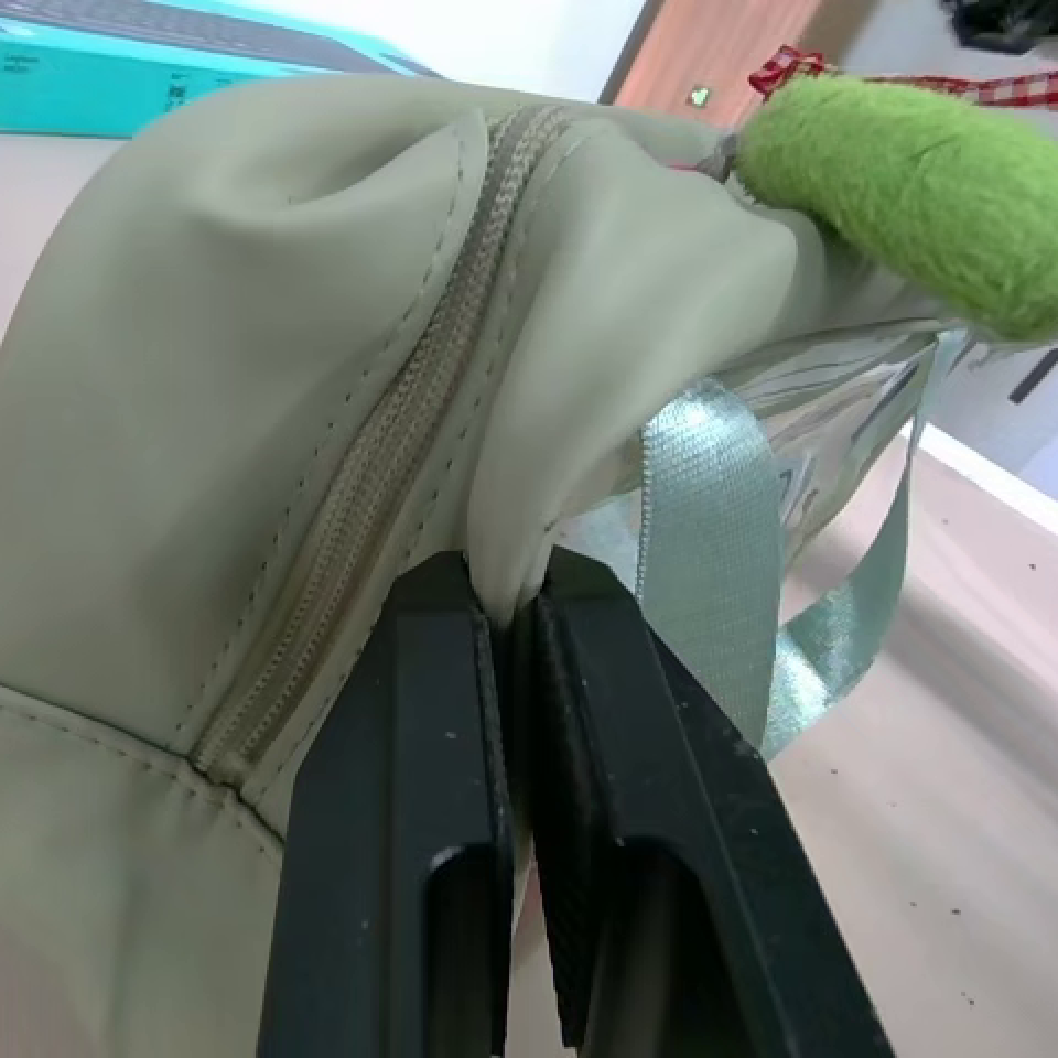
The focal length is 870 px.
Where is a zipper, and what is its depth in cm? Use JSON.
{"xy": [362, 501], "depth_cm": 10.4}
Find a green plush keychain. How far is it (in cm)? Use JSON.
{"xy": [940, 186], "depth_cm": 10.0}
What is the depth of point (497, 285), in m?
0.099
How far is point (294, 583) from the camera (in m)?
0.107
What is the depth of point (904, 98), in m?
0.107
